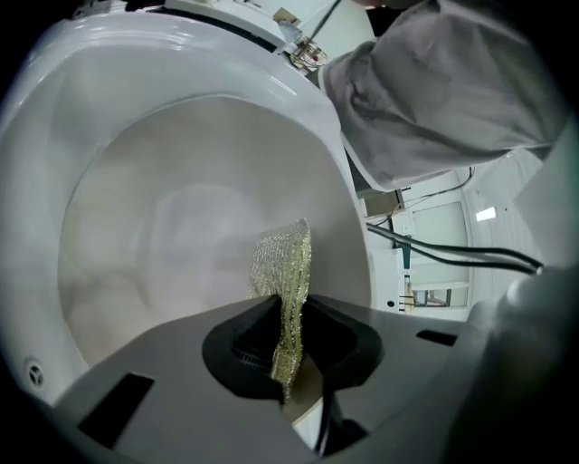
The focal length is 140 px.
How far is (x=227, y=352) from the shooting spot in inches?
1.58

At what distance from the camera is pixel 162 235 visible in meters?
0.15

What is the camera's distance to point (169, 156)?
0.439ft

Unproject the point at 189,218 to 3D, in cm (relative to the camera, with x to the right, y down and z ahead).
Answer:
(-14.3, -1.6, 17.0)

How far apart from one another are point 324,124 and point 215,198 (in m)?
0.22

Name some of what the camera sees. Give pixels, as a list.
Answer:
- scrubber (284, 257)

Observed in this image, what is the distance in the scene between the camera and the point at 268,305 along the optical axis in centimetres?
8.1

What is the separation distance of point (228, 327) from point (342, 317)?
6.0cm

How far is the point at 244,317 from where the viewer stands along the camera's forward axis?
67 millimetres

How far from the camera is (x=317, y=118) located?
0.618ft

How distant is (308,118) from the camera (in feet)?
0.59

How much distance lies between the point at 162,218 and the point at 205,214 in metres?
0.06

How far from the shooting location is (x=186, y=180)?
0.16 metres

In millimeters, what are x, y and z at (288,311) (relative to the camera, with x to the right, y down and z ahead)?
(-1, 58, 89)
